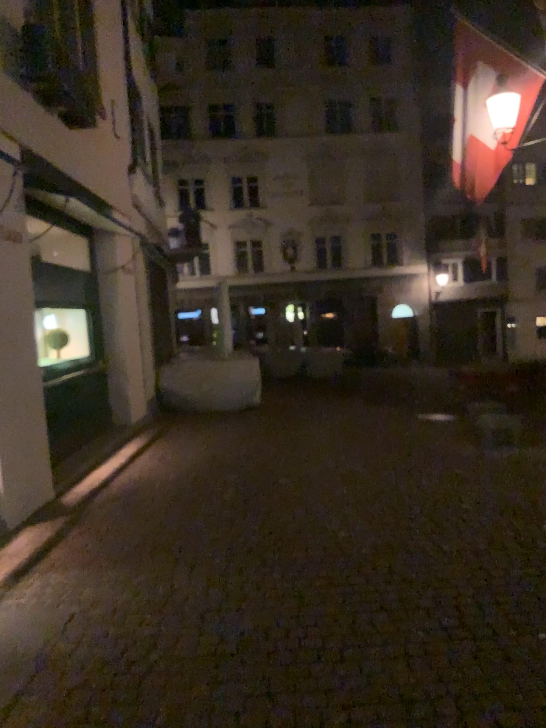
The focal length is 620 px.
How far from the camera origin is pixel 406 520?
14.7ft

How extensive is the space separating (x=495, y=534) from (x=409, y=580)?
3.28ft

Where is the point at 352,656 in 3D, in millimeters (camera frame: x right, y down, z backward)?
(357, 1328, -2715)

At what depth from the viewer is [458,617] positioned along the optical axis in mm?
3014

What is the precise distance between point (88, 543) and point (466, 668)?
2.63 meters

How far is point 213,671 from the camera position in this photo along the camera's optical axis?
2668mm

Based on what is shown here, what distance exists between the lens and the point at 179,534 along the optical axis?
4.37 metres

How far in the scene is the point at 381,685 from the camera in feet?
8.21

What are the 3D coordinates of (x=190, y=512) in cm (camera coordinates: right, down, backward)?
(-64, 123, -487)

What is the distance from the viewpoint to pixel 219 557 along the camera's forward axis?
394 centimetres

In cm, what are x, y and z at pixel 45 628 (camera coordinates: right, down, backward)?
(-112, 135, -306)

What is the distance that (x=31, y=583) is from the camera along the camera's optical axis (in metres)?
3.59

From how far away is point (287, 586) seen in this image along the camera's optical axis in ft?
11.4

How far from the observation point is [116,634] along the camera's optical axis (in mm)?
2992
